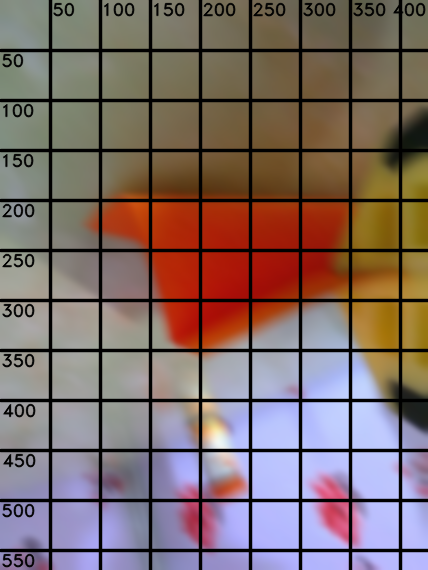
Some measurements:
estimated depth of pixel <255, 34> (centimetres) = 6.7
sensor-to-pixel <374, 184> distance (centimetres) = 6.8
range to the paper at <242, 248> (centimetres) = 10.1
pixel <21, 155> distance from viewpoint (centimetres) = 7.0
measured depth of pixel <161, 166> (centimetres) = 8.6
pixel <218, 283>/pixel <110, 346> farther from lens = pixel <110, 346>
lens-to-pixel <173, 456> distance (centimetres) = 75.6
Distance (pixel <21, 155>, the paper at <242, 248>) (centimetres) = 5.9
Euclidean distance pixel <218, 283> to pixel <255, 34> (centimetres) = 6.0
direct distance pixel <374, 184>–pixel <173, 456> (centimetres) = 80.5
